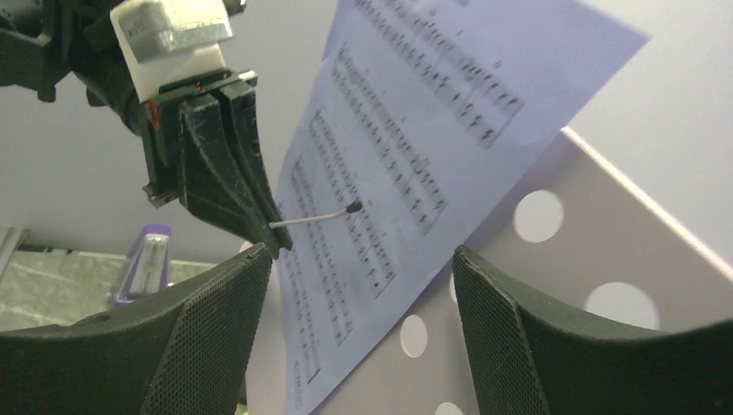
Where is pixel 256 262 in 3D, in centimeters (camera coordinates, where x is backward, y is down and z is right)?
(-13.3, 2.0, -4.1)

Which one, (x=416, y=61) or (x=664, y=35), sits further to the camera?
(x=664, y=35)

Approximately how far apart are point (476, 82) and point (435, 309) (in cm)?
10.7

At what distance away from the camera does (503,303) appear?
9.0 cm

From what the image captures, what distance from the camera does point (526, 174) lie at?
15.1 centimetres

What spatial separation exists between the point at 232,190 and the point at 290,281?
0.094 meters

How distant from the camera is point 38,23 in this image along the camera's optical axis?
24.8cm

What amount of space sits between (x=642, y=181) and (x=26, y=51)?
0.644 m

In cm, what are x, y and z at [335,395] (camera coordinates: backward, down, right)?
(-23.8, 12.1, -2.4)

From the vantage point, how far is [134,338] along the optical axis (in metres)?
0.067

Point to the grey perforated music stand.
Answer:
(605, 251)

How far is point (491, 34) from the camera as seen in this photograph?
0.165 meters

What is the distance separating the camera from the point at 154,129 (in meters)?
0.232

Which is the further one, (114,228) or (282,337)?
(114,228)

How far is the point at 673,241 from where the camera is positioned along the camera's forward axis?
0.364 feet

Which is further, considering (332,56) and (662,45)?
(662,45)

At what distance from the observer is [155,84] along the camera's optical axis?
0.216 meters

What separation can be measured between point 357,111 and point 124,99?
16.0 cm
